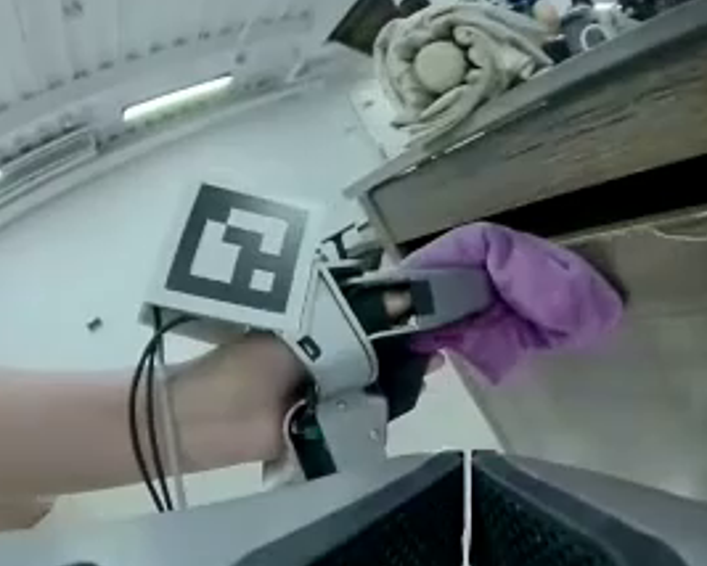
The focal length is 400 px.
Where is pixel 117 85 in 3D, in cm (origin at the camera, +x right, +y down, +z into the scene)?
(-213.7, -164.2, 321.6)

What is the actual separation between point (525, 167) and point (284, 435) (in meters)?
0.191

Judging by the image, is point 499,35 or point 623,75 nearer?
point 623,75

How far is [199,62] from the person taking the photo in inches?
142.21

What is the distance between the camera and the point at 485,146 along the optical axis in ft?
0.724

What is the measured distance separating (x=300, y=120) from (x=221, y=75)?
1.652 m

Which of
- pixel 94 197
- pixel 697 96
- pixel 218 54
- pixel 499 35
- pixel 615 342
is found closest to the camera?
pixel 697 96

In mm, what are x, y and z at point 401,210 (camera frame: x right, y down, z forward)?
(37, -58, 316)

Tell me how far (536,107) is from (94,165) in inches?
196.53

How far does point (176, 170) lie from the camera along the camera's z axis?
4.688 meters

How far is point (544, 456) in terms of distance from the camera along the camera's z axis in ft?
1.172

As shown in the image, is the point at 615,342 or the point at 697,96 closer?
the point at 697,96

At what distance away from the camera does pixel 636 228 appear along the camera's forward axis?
17.4 cm

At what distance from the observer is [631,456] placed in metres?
0.264

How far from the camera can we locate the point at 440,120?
0.219m

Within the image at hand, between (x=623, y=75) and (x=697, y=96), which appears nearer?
(x=697, y=96)

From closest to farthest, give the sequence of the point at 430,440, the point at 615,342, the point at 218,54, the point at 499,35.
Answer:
the point at 499,35 → the point at 615,342 → the point at 430,440 → the point at 218,54

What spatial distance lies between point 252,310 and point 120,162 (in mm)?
5198

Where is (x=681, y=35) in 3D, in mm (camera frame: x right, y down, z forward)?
(127, -101, 108)

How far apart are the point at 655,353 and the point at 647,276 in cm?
5.8

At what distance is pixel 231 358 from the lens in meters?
0.189

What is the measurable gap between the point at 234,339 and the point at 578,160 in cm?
19.4

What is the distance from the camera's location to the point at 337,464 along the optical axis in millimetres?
184
